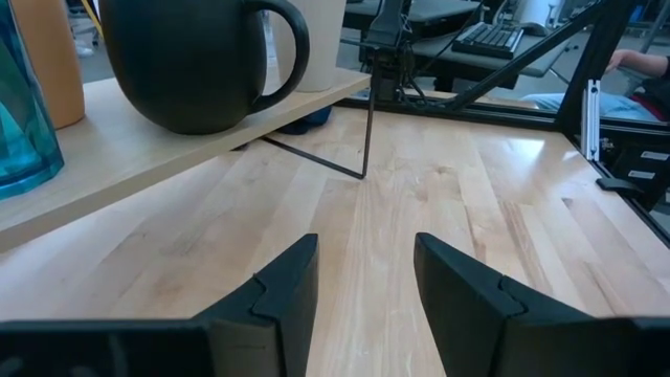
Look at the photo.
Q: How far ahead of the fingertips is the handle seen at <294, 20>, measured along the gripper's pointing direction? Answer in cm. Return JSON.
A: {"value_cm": 14.1}
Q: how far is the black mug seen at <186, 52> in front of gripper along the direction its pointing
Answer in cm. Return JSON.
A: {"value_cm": 11.9}
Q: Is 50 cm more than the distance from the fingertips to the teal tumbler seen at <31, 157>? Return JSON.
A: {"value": true}
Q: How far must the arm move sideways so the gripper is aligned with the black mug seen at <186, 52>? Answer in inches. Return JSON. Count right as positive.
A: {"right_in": -3.9}
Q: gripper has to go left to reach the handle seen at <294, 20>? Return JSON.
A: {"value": true}
